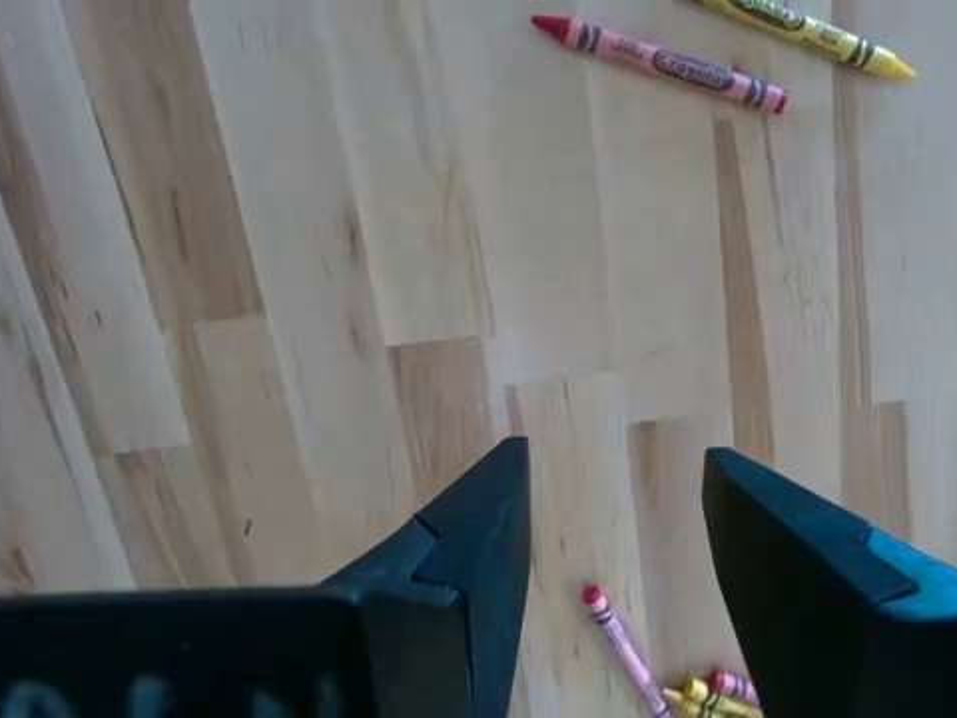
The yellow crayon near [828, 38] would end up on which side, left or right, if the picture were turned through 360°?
Right
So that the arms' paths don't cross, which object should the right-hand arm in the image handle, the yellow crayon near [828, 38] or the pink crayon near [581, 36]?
The yellow crayon
